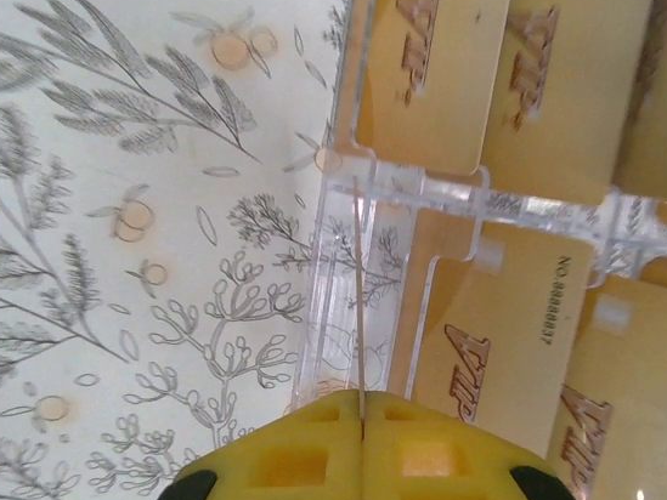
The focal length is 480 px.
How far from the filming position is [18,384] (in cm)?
15.5

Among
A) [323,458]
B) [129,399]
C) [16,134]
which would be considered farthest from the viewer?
[129,399]

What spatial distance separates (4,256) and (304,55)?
11.2 cm

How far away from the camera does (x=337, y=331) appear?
183mm

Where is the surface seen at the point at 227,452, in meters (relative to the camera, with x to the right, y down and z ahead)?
(-0.015, 0.029, 0.070)

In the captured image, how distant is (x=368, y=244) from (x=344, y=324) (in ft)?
0.106

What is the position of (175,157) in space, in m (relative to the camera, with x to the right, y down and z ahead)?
(-0.050, -0.030, 0.152)

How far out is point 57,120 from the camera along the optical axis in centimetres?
14.1

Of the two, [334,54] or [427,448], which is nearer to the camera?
[427,448]

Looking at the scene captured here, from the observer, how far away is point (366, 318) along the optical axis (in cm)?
18.6

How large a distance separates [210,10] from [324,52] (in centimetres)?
3.8

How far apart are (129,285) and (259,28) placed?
93 millimetres

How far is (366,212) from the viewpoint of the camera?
0.175 metres

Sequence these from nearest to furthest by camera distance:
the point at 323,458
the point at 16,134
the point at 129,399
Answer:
the point at 323,458 < the point at 16,134 < the point at 129,399

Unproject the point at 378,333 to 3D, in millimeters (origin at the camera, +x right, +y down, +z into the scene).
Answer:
(18, 33, 188)

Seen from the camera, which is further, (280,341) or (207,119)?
(280,341)

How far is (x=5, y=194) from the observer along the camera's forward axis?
0.465 feet

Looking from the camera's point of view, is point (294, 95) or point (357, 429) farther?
point (294, 95)

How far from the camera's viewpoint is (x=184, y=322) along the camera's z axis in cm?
16.6

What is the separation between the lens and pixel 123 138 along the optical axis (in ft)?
0.482

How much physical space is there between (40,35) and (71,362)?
0.328 feet

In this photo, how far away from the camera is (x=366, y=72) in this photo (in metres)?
0.154

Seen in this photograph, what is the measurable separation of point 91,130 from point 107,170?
1.3cm
